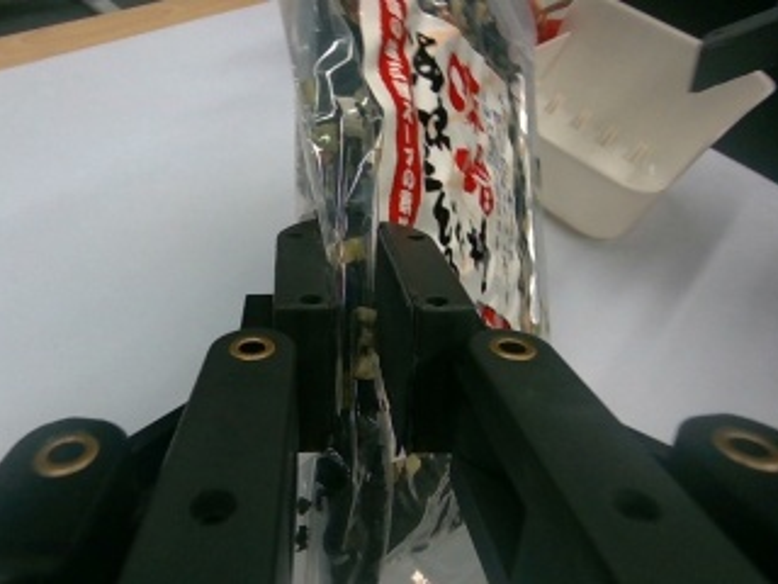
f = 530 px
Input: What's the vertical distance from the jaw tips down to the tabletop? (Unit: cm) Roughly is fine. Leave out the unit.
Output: 14
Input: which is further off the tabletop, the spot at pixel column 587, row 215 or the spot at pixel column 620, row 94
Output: spot at pixel column 620, row 94
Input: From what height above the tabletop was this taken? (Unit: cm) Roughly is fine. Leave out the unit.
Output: 22
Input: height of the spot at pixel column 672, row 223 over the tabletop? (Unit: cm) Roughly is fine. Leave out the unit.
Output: 0
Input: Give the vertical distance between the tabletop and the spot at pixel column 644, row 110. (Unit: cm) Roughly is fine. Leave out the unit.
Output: 4
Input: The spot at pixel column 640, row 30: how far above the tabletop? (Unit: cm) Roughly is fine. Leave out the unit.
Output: 9
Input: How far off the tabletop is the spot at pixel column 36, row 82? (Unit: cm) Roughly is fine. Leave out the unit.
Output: 0
